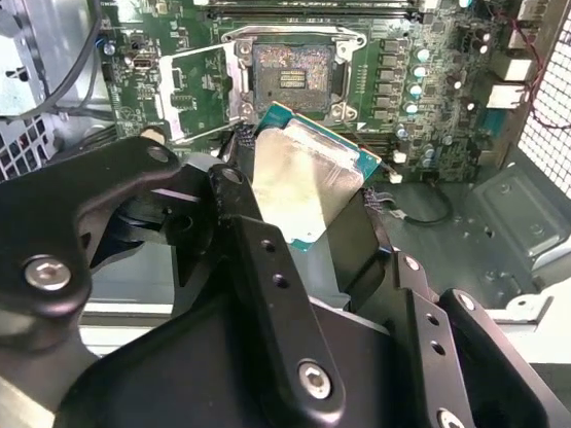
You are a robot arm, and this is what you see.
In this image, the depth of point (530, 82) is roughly 28 centimeters.
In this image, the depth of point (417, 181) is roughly 36 centimeters.
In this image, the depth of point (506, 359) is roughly 10 centimeters.
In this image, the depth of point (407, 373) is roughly 8 centimeters.
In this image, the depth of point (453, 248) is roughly 30 centimeters.
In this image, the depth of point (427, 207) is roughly 33 centimeters.
